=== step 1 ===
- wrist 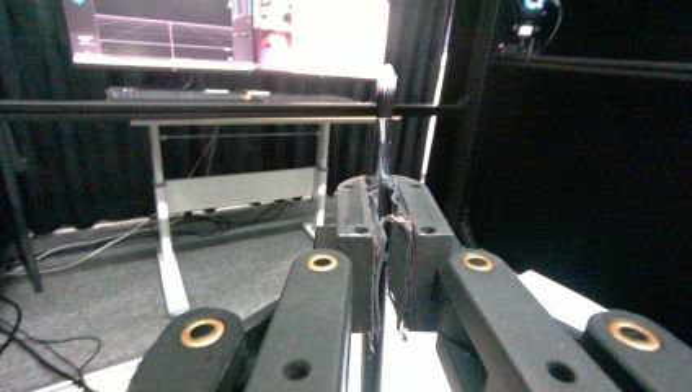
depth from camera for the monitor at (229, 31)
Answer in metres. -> 1.52
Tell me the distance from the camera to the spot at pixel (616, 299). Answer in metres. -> 1.04
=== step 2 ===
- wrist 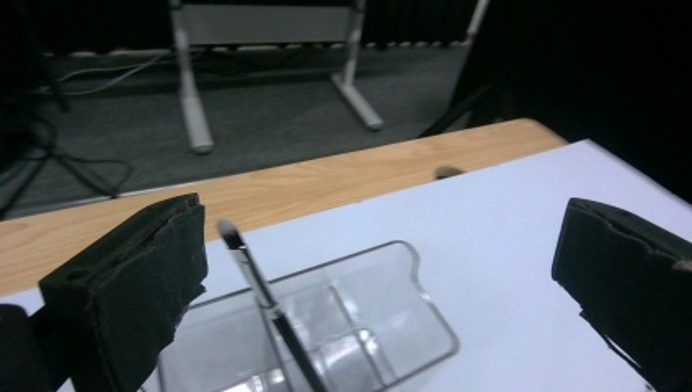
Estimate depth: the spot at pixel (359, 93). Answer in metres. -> 1.85
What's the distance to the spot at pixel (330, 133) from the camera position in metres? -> 1.56
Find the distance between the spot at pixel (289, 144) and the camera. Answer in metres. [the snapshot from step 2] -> 1.46
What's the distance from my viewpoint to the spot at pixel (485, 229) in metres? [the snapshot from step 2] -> 0.36
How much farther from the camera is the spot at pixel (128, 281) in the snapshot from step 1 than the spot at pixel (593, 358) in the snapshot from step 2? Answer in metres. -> 1.20
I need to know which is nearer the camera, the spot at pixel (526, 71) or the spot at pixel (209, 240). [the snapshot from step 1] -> spot at pixel (526, 71)
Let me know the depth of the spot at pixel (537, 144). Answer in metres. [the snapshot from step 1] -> 1.23
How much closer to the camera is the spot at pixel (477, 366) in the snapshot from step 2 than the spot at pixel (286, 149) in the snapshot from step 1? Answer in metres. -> 1.80
